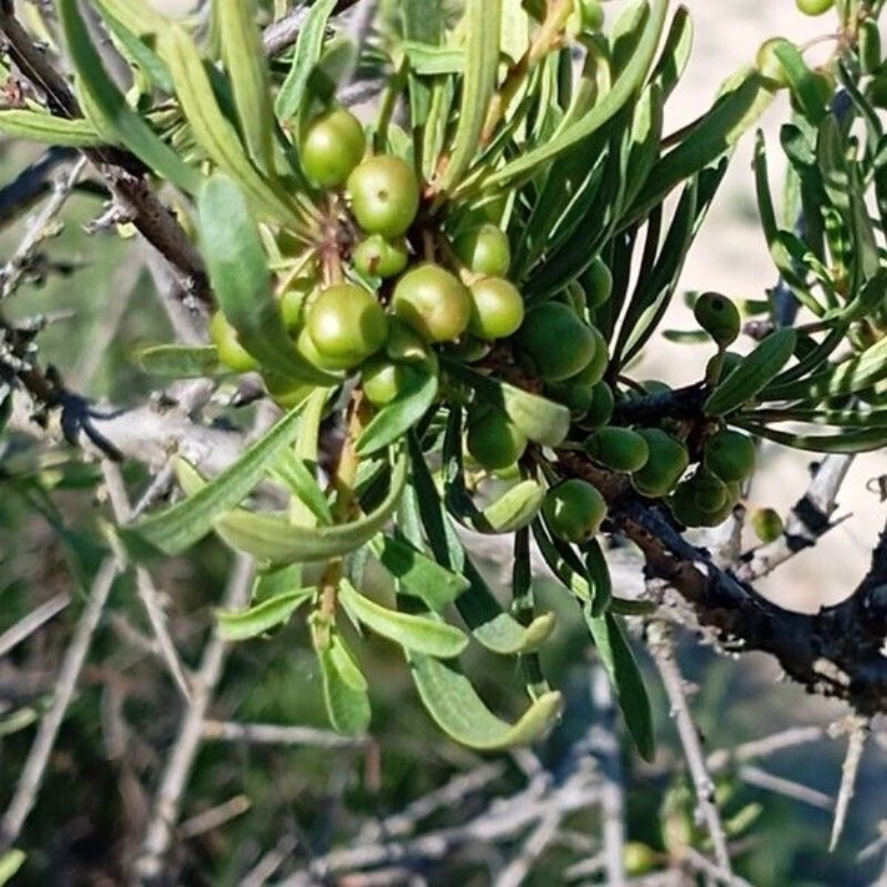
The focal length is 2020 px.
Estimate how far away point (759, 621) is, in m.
0.274
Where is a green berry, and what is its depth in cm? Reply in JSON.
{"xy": [432, 303], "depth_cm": 19.2}
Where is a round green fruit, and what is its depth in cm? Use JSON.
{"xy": [346, 325], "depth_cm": 18.9}
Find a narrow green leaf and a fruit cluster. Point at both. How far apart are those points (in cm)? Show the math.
Narrow green leaf: pixel (293, 537), depth: about 17.6 cm
Fruit cluster: pixel (482, 325), depth: about 19.8 cm
Offset in the image plane: about 2.6 cm
Depth offset = 19.8 - 17.6 = 2.2 cm
Straight-line distance = sqrt(offset in the image plane^2 + depth offset^2) = sqrt(2.6^2 + 2.2^2) = 3.4 cm
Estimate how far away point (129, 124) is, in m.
0.180
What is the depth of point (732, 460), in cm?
23.1
